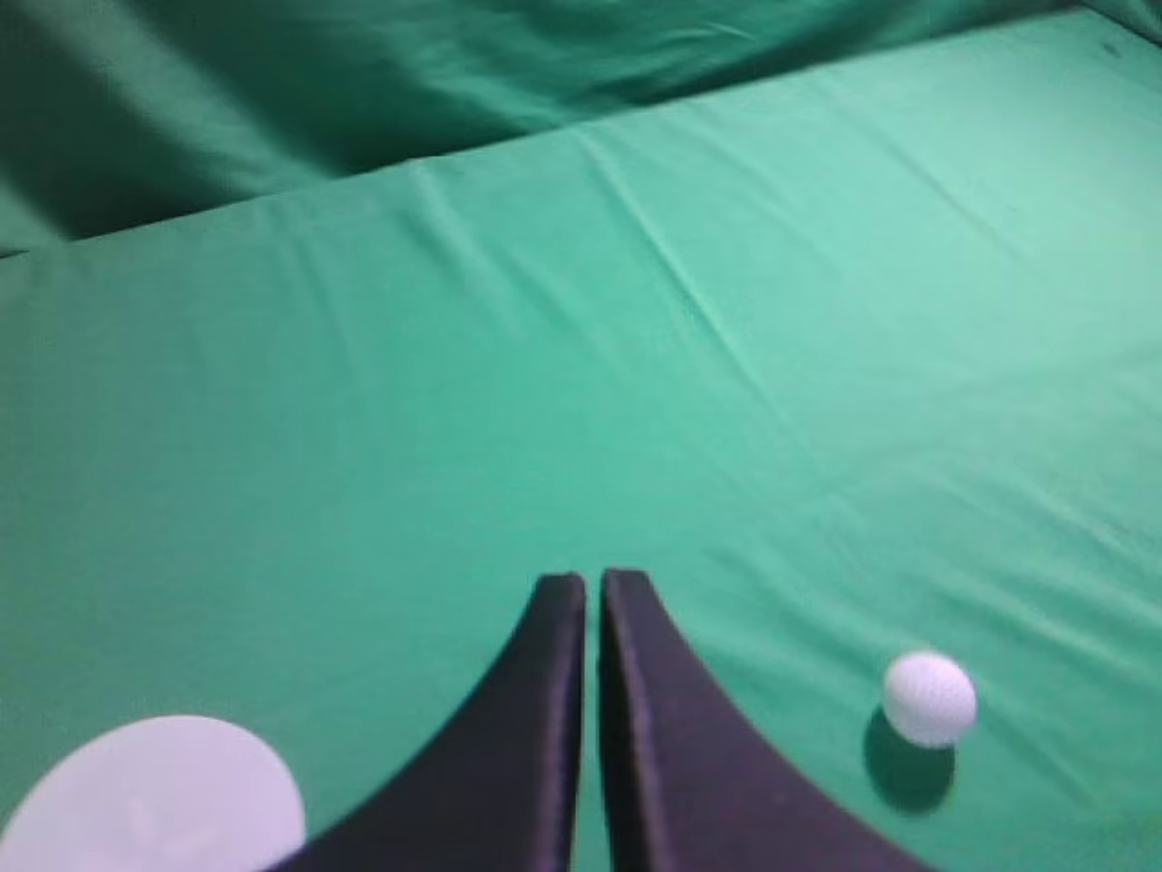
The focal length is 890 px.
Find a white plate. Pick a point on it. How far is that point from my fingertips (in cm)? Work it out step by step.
Where the fingertips would meet: pixel (597, 641), depth ≈ 12.0 cm
White plate: pixel (157, 800), depth ≈ 38.3 cm
Ahead = object depth - fingertip depth = 38.3 - 12.0 = 26.3 cm
Right of the fingertips ≈ -18.2 cm
Down from the fingertips ≈ 13.6 cm
Total distance = √(ahead² + right² + down²) = √(26.3² + (-18.2)² + 13.6²) = 34.8 cm
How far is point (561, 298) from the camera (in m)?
0.592
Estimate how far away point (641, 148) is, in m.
0.698
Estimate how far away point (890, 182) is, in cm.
68.1
